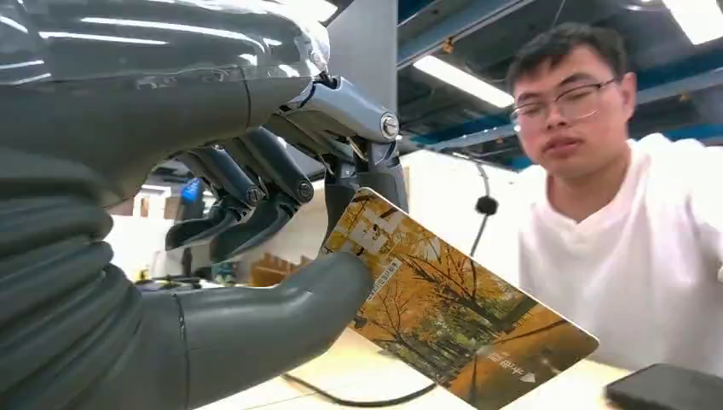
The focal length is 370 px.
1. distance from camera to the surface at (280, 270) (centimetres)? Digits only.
90.7
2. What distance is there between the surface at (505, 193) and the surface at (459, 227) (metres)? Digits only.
0.110
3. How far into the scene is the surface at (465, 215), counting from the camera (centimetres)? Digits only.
46.6
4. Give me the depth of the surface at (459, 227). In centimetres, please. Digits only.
45.7
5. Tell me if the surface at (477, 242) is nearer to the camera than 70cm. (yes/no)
Yes
